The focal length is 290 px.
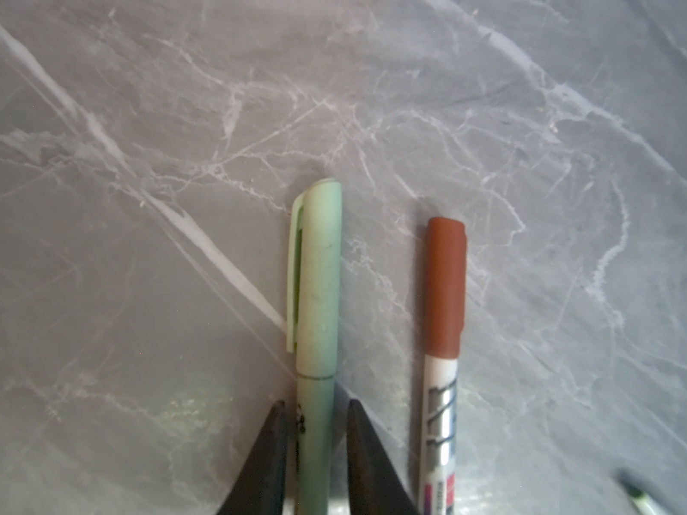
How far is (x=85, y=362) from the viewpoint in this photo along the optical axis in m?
0.090

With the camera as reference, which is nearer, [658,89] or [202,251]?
[202,251]

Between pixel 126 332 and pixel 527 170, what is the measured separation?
15.1 centimetres

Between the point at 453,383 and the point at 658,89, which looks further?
the point at 658,89

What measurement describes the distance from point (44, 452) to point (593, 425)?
18.6 centimetres

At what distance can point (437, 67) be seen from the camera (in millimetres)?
109

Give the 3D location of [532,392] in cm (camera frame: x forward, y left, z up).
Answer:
(10.7, -6.5, -4.4)

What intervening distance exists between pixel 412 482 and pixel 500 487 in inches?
1.18

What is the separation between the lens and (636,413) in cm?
11.1

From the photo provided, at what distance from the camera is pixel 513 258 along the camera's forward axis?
109 millimetres

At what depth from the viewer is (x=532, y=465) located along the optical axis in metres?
0.106

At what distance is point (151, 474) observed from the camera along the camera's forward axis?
9.1 cm

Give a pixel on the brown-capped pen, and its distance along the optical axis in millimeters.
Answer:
(444, 290), 95 millimeters

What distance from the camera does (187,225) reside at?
9.6cm

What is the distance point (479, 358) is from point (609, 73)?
0.111 meters

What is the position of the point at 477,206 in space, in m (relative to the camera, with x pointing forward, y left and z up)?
(0.108, -0.047, 0.017)

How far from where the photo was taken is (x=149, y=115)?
9.6 centimetres

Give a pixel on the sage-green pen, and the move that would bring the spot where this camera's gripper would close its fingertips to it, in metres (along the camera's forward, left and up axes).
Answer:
(313, 446), offset (-0.009, 0.001, -0.004)
